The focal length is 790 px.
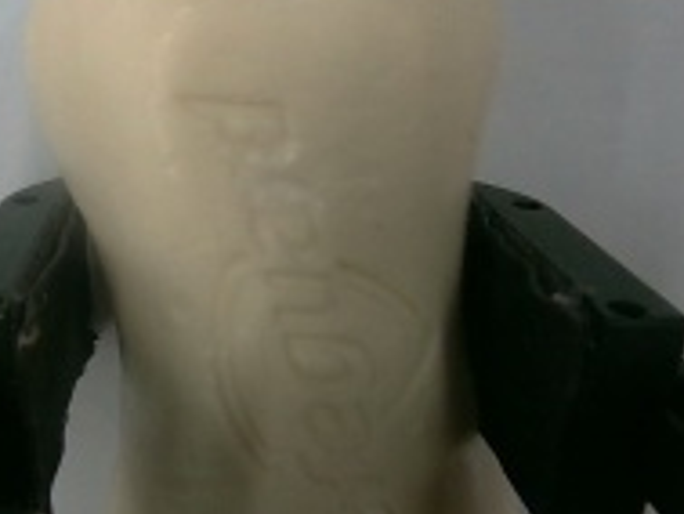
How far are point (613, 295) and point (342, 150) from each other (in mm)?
28

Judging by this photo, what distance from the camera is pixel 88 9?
0.07 meters

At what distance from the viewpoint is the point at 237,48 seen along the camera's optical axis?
0.207ft

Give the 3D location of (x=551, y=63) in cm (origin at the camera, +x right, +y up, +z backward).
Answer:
(2.8, 2.6, -11.2)

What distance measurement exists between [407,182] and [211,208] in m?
0.02

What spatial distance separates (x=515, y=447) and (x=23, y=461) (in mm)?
47

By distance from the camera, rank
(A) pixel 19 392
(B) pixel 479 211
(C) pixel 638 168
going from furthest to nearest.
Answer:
(C) pixel 638 168 → (B) pixel 479 211 → (A) pixel 19 392

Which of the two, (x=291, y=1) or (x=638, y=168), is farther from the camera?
(x=638, y=168)

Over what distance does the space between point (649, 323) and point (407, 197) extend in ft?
0.07

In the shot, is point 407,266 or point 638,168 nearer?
point 407,266

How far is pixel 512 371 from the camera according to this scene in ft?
0.27

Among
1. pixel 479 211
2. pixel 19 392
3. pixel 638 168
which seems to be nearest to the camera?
pixel 19 392

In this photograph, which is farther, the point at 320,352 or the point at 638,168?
the point at 638,168

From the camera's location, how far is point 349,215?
6.9 cm

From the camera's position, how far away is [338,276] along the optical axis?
70 millimetres

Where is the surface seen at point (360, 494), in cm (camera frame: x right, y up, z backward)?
(0.1, -2.2, -7.6)

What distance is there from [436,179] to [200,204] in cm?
2.2

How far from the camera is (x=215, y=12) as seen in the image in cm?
6.3

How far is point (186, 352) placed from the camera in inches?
2.78

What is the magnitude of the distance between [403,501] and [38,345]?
0.04 meters

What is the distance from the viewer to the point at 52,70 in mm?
68

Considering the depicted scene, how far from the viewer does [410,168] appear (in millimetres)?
71

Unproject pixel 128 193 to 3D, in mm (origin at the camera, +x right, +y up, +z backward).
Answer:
(-19, 6, -68)
